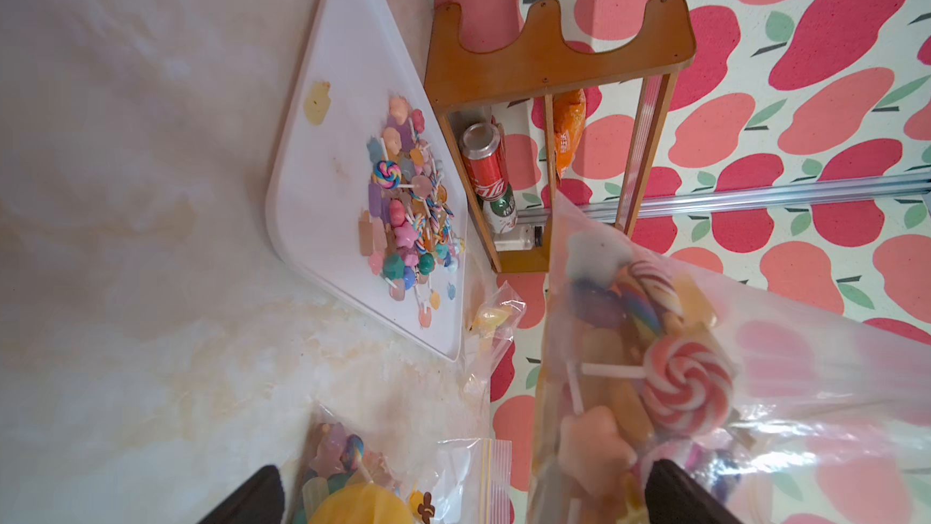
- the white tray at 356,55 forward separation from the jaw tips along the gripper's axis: 29.0 centimetres
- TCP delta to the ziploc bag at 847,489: right: 11.8 centimetres, down: 1.5 centimetres and forward: 0.8 centimetres
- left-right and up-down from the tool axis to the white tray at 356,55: left: 8.7 centimetres and up: 10.6 centimetres
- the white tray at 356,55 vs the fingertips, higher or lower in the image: higher
